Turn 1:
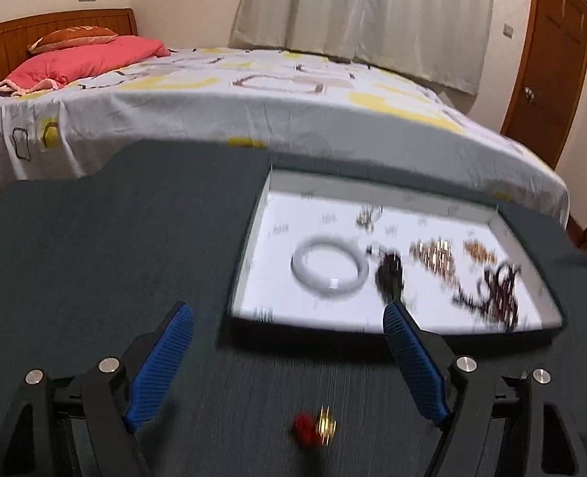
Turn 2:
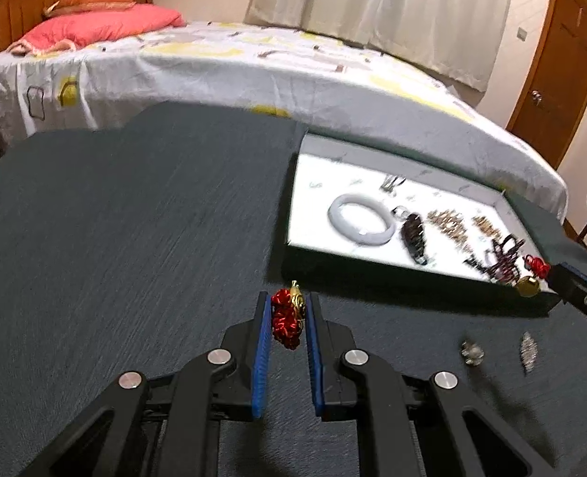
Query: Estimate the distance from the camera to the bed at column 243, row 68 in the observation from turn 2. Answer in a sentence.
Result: I'd estimate 50.3 cm.
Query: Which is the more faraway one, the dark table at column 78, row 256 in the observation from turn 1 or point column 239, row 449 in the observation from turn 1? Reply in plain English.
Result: Probably the dark table at column 78, row 256 in the observation from turn 1.
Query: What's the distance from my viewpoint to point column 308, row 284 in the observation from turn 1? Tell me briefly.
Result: Estimated at 23.8 cm.
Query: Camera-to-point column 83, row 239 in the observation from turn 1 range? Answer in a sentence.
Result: I'd say 24.4 cm.
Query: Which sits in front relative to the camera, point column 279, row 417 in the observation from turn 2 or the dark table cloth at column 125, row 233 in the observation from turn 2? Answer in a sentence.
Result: Point column 279, row 417 in the observation from turn 2 is closer to the camera.
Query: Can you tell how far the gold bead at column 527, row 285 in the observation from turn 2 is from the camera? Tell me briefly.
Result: About 15.6 cm from the camera.
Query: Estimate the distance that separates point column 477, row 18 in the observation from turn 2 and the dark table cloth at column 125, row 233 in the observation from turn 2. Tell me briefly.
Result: Estimated: 219.1 cm.
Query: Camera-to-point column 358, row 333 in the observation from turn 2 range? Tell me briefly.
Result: Estimated at 19.4 cm.
